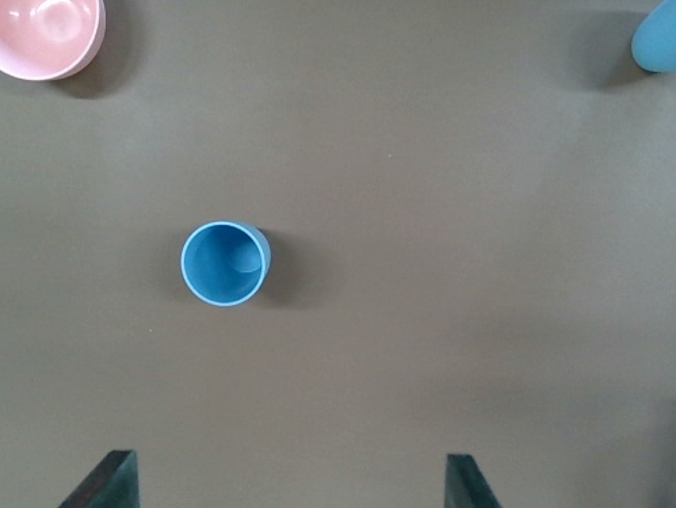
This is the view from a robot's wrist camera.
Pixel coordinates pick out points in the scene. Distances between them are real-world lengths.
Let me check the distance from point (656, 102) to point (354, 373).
About 0.436 meters.
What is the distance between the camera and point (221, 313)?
About 0.597 meters.
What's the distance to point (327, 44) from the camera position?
About 0.558 meters.
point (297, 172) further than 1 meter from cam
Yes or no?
No.
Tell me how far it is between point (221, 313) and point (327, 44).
About 0.316 meters.
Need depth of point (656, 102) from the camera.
About 0.557 meters.
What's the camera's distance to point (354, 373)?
About 0.602 meters.
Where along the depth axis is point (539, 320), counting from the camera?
About 0.589 meters.
